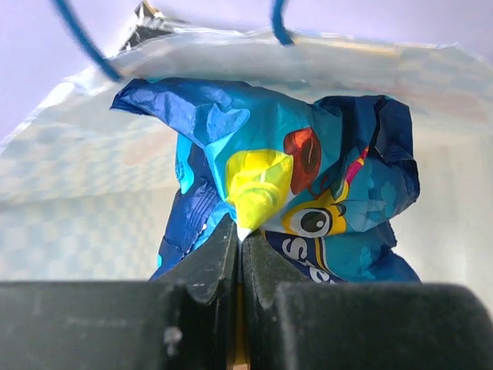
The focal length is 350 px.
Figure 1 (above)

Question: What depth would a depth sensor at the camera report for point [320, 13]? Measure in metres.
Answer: Estimated at 0.486 metres.

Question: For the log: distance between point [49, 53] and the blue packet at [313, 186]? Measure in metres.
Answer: It's about 0.657 metres.

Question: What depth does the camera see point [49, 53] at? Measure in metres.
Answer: 0.622 metres from the camera.

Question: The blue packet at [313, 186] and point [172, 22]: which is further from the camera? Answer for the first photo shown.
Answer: point [172, 22]

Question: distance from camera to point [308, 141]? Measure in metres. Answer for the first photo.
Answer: Approximately 0.133 metres.

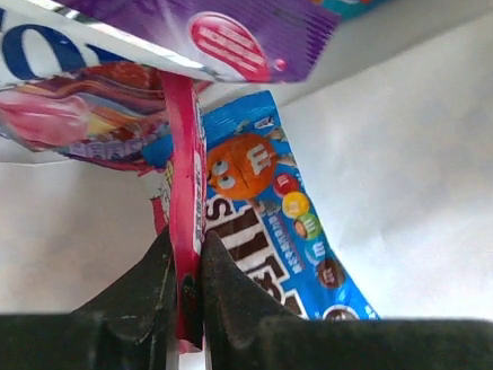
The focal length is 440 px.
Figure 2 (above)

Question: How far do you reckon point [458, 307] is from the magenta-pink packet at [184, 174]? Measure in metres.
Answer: About 0.101 metres, straight-line.

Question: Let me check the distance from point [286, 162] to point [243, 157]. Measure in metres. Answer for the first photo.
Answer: Close to 0.016 metres.

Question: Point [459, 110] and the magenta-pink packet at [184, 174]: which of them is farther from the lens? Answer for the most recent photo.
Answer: Point [459, 110], by depth.

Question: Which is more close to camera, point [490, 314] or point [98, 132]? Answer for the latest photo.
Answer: Point [490, 314] is in front.

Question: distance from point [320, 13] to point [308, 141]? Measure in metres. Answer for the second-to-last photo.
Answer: About 0.428 metres apart.

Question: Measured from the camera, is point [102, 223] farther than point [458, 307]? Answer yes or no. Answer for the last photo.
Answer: yes

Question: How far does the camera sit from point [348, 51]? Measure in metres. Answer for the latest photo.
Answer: Maybe 0.220 metres.

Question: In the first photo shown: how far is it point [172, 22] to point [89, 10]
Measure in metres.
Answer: My estimate is 0.156 metres.

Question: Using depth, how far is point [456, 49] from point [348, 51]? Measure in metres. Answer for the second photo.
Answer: About 0.048 metres apart.

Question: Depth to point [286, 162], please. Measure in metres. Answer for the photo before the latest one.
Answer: Maybe 0.128 metres.

